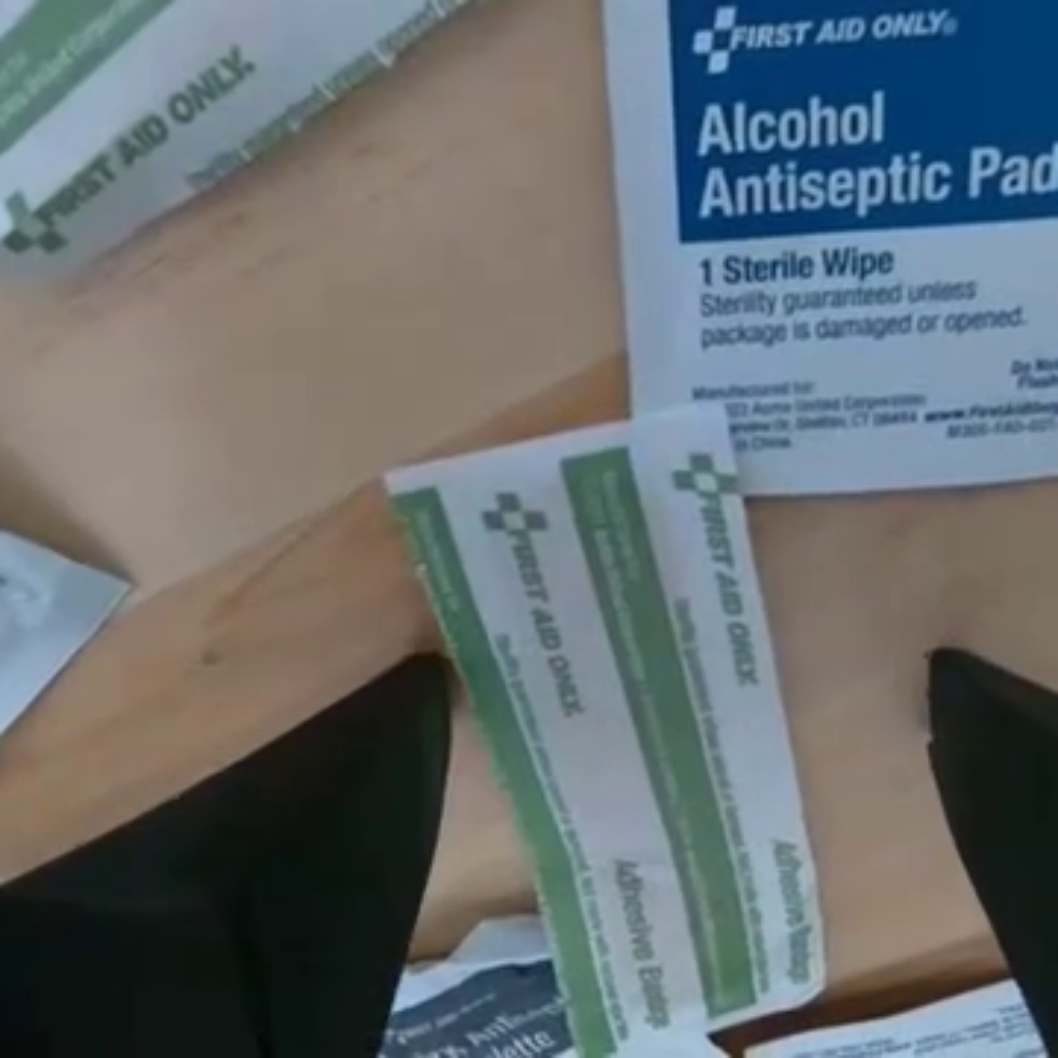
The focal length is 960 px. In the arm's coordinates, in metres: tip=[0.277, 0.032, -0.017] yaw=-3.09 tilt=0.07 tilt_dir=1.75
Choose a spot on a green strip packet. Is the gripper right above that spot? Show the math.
Green strip packet: at (633, 692)
Going straight down, the gripper lands at: (698, 703)
Offset right in the picture ≈ -0.007 m
Offset up in the picture ≈ 0.002 m
Picture right, in the arm's axes = (cos(yaw), sin(yaw)) = (cos(-3.09), sin(-3.09)) = (-0.999, -0.052)
Picture up, in the arm's axes = (-sin(yaw), cos(yaw)) = (0.052, -0.999)
Move = offset right × picture right + offset up × picture up = -0.007 × (-0.999, -0.052) + 0.002 × (0.052, -0.999) = (0.007, -0.002) m
Goal = tip + move = (0.277, 0.032) + (0.007, -0.002) = (0.284, 0.030) m
Distance to move = √(0.007² + (-0.002)²) = 0.007 m
Lined up (within 0.02 m)? 0.007 < 0.02, so yes
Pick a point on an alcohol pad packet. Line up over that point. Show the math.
Alcohol pad packet: at (912, 218)
Going straight down, the gripper lands at: (698, 703)
Offset right in the picture ≈ 0.017 m
Offset up in the picture ≈ 0.053 m
Picture right, in the arm's axes = (cos(yaw), sin(yaw)) = (cos(-3.09), sin(-3.09)) = (-0.999, -0.052)
Picture up, in the arm's axes = (-sin(yaw), cos(yaw)) = (0.052, -0.999)
Move = offset right × picture right + offset up × picture up = 0.017 × (-0.999, -0.052) + 0.053 × (0.052, -0.999) = (-0.014, -0.054) m
Goal = tip + move = (0.277, 0.032) + (-0.014, -0.054) = (0.263, -0.022) m
Distance to move = √((-0.014)² + (-0.054)²) = 0.056 m
Lined up to begin with (within 0.02 m)? 0.056 ≥ 0.02, so no
